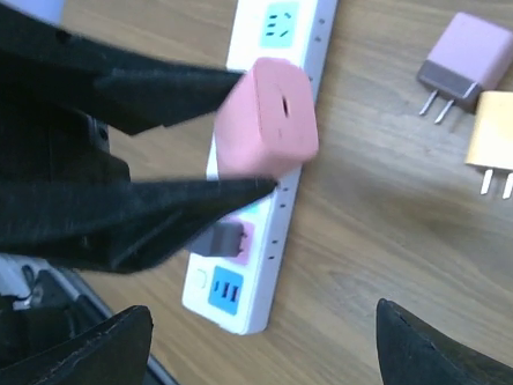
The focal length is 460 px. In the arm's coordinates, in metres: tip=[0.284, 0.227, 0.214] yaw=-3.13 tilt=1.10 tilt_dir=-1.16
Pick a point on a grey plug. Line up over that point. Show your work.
Grey plug: at (221, 241)
Spot straight below the gripper: (445, 302)
Gap right in the picture ≈ -0.147 m
Gap up in the picture ≈ 0.047 m
Picture right, in the arm's axes = (cos(yaw), sin(yaw)) = (cos(-3.13), sin(-3.13)) = (-1.000, -0.012)
Picture up, in the arm's axes = (-sin(yaw), cos(yaw)) = (0.012, -1.000)
Move = gap right × picture right + gap up × picture up = -0.147 × (-1.000, -0.012) + 0.047 × (0.012, -1.000) = (0.148, -0.045) m
Goal = tip + move = (0.284, 0.227) + (0.148, -0.045) = (0.432, 0.182) m
Distance to move = √(0.148² + (-0.045)²) = 0.155 m
Lined up before moving (within 0.02 m)? 0.155 ≥ 0.02, so no
